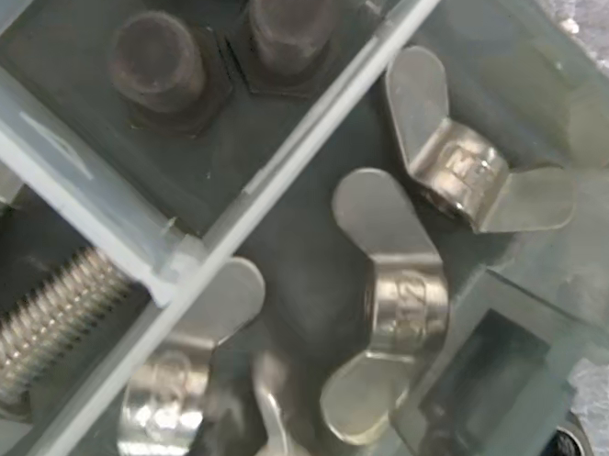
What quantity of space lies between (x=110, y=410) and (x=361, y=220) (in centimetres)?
6.9

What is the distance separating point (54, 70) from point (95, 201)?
54 millimetres

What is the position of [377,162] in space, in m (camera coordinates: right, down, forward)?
(0.018, -0.016, 0.151)

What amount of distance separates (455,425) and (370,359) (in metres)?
0.024

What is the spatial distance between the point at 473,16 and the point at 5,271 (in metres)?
0.113

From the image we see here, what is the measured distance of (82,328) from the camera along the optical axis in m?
0.135

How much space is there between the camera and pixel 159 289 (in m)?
0.094

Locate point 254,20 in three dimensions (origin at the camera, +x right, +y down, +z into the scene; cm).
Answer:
(-0.9, -3.5, 10.5)

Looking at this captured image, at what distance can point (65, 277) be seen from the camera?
0.435 ft

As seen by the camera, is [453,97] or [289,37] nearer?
[289,37]

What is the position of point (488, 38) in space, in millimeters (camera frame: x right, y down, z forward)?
(38, -36, 120)

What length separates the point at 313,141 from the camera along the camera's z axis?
9.4 centimetres

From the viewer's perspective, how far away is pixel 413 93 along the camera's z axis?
0.454ft

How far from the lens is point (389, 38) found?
9.5 centimetres

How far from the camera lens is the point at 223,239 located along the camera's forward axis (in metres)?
0.094

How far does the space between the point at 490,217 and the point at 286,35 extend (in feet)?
0.213

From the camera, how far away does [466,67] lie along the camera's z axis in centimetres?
13.8

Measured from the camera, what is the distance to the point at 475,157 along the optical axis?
5.40 inches
